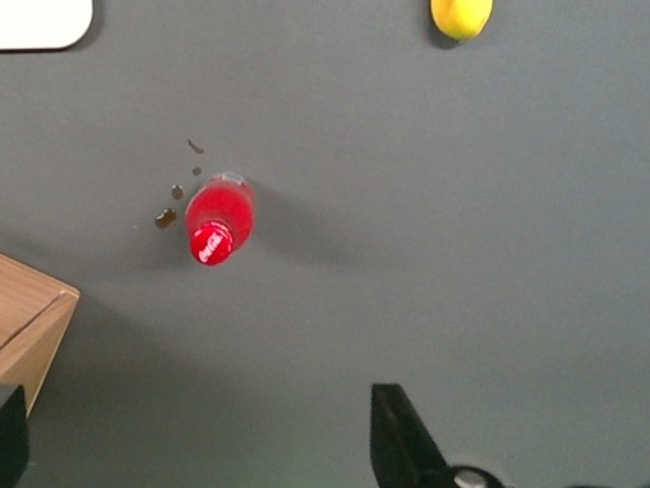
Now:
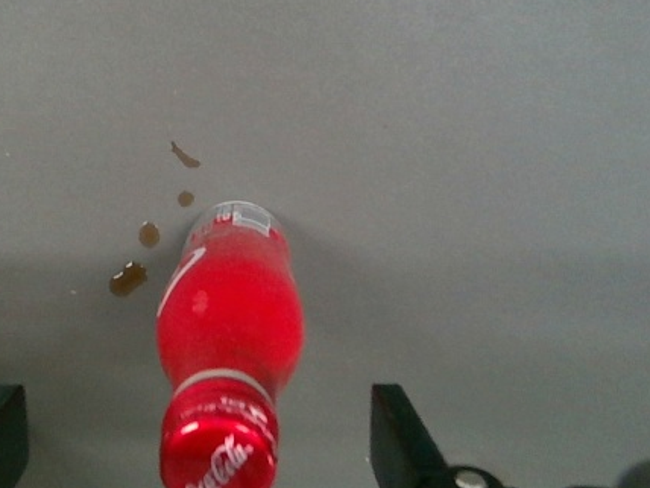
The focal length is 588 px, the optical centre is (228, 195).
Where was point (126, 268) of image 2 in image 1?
[164, 212]
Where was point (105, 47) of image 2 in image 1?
[150, 90]
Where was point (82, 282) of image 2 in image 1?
[140, 221]
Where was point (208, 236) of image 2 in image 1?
[209, 185]
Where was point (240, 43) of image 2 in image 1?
[223, 84]
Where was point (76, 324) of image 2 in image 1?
[137, 246]
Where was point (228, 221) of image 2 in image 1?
[219, 179]
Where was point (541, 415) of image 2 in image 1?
[408, 291]
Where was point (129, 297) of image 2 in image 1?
[166, 229]
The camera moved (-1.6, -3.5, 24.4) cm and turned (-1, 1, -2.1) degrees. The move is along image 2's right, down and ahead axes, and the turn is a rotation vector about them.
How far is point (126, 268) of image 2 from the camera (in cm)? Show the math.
In image 1: (164, 212)
Lens distortion: small
Without the rotation = (164, 212) rotated by (1, -1, 2.1) degrees = (153, 199)
Parallax in y = 199 − 268 = -69 px
Pixels from centre = 199 − 195 = 4 px
Depth = (focal length × move down − pixels from centre × move ahead) ÷ parallax = (588 × (-3.5) − 4 × 24.4) ÷ (-69) = (-2058 − 97.6) ÷ (-69) = -2155.6 ÷ (-69) = 31.2 cm
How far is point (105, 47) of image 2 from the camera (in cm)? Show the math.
In image 1: (150, 90)
Lens distortion: small
Without the rotation = (150, 90) rotated by (1, -1, 2.1) degrees = (143, 76)
Parallax in x = 143 − 105 = 38 px
Pixels from centre = 143 − 228 = -85 px
Depth = (focal length × move right − pixels from centre × move ahead) ÷ parallax = (588 × (-1.6) − (-85) × 24.4) ÷ 38 = (-940.8 − (-2074)) ÷ 38 = 1133.2 ÷ 38 = 29.8 cm
